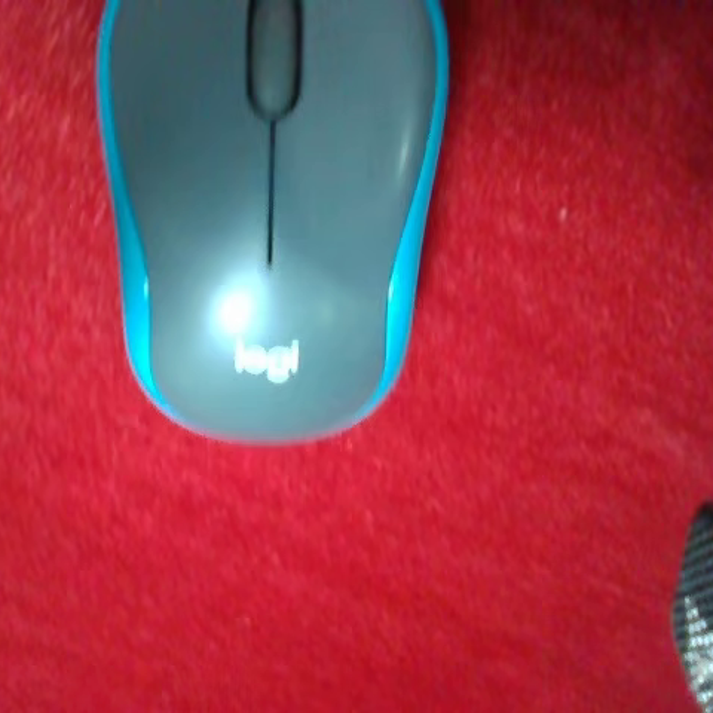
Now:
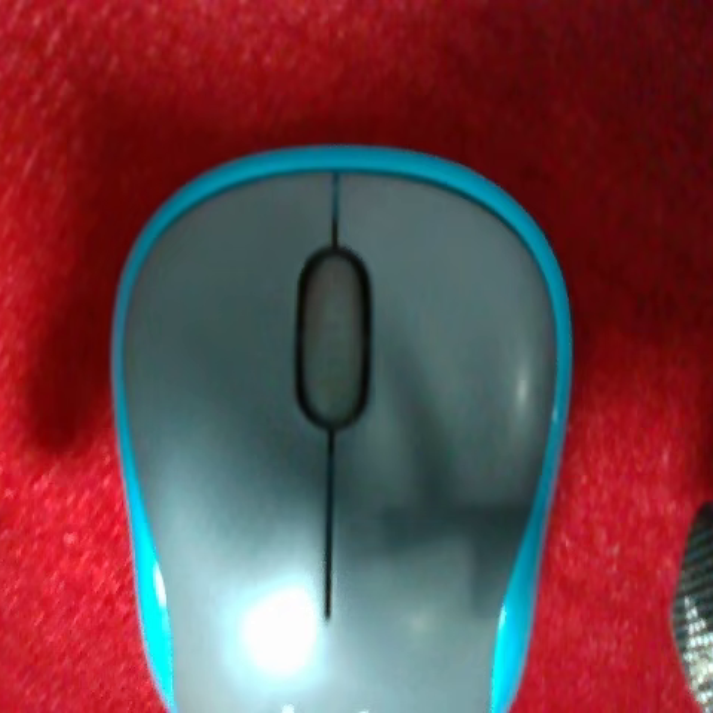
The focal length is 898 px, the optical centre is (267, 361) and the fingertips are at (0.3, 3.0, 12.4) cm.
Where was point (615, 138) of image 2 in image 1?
out of view
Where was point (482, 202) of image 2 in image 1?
out of view
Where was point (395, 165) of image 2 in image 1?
out of view
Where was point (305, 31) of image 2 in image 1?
out of view
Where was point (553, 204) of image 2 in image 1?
out of view
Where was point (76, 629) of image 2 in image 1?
[56, 353]
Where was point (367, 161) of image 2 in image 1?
out of view
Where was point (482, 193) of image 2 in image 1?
out of view
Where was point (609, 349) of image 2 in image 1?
[477, 93]
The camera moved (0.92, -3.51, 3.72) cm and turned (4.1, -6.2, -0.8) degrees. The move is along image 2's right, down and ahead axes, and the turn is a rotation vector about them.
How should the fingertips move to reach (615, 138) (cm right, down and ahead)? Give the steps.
Match in image 1: out of view, so can't triangulate
Depth by eye ≈ 11.4 cm
Right of the camera = (x − centre x) × depth ÷ focal length = (615 − 267) × 11.4 ÷ 898 = 4.4 cm
Down from the camera = (y − centre y) × depth ÷ focal length = (138 − 361) × 11.4 ÷ 898 = -2.8 cm
Offset = (right, down, depth) − fingertips = (4.4, -2.8, 11.4) − (0.3, 3.0, 12.4) = (4.1, -5.8, -1.0) cm
Is that point where the fingertips would close? no
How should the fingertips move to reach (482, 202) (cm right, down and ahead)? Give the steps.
Match in image 1: out of view, so can't triangulate
Depth by eye ≈ 10.8 cm
Right of the camera = (x − centre x) × depth ÷ focal length = (482 − 267) × 10.8 ÷ 898 = 2.6 cm
Down from the camera = (y − centre y) × depth ÷ focal length = (202 − 361) × 10.8 ÷ 898 = -1.9 cm
Offset = (right, down, depth) − fingertips = (2.6, -1.9, 10.8) − (0.3, 3.0, 12.4) = (2.3, -4.9, -1.6) cm
Is that point where the fingertips would close? no
